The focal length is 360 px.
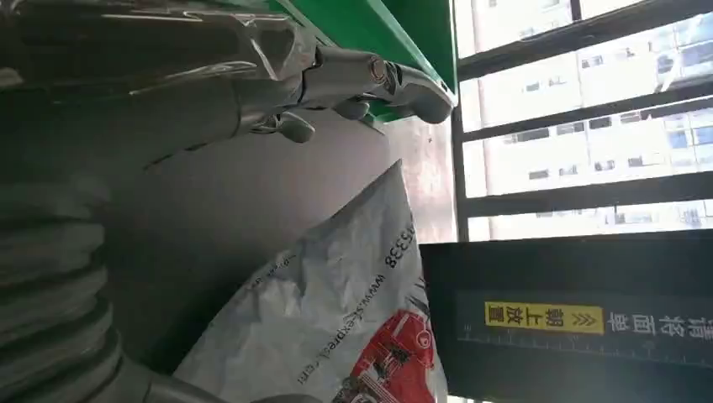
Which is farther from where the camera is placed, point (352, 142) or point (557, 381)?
point (352, 142)

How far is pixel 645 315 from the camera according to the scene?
237mm

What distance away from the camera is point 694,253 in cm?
22.7

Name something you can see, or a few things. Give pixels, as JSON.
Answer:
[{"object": "parcel", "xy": [336, 336]}]

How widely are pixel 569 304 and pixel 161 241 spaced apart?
10.67 inches

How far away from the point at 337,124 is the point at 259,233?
0.457ft

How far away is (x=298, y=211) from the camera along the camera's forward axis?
0.27m

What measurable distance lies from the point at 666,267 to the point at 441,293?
16.0 cm

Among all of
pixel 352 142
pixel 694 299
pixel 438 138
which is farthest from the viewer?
pixel 438 138

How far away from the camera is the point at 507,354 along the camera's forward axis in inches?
11.06

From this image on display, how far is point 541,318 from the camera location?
10.68 inches

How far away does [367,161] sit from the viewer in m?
0.38

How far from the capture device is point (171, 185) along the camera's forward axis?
0.590 feet

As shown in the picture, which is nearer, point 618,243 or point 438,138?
point 618,243

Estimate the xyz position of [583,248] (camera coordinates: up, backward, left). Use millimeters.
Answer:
(-33, -262, -162)

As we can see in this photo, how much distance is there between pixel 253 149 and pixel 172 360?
0.13 meters

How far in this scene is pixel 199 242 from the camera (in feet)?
0.63

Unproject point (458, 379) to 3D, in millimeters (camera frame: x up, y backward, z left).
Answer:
(-148, -299, -80)
